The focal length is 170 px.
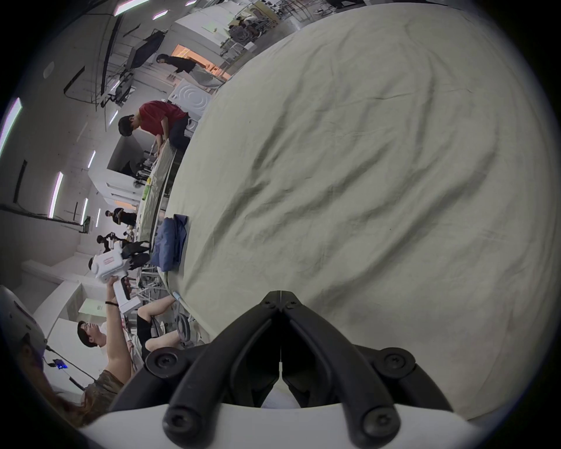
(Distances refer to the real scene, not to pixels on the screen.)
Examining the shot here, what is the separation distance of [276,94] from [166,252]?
1.586ft

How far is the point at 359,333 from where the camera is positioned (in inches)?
4.68

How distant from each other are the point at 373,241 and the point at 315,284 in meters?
0.071

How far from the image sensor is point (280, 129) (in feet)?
0.806

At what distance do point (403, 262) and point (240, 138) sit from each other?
1.209ft

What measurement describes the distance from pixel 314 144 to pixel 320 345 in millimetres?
208

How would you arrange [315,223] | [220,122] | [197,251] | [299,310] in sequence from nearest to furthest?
[299,310], [315,223], [197,251], [220,122]

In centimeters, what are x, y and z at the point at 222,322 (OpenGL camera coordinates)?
(-10.1, -16.8, -24.5)

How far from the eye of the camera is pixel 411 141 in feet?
0.387

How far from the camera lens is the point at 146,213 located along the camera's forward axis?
3.801 ft

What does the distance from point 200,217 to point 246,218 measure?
177mm

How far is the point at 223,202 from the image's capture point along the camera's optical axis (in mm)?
302

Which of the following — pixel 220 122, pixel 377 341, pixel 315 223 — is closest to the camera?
pixel 377 341

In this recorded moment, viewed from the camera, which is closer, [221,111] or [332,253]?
[332,253]

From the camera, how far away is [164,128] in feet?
4.295

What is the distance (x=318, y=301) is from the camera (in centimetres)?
15.2

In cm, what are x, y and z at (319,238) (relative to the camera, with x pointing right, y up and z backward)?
(4.0, -1.4, -16.7)

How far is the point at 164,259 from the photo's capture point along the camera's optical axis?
0.387 m

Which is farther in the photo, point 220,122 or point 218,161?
point 220,122

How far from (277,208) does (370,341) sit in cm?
18.2

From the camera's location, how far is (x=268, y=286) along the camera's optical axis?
0.197m

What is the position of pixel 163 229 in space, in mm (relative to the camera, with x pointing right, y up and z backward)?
(-337, -14, -404)

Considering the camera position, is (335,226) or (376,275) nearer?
(376,275)
